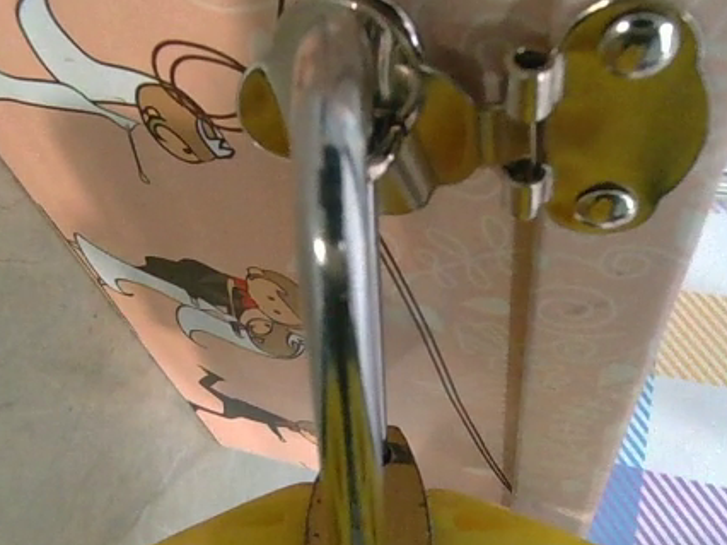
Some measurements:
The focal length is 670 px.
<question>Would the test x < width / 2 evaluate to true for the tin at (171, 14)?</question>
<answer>yes</answer>
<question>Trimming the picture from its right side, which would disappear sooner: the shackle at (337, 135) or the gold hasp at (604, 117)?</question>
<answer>the gold hasp</answer>
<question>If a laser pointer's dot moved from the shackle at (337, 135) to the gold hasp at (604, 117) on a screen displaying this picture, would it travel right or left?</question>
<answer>right</answer>
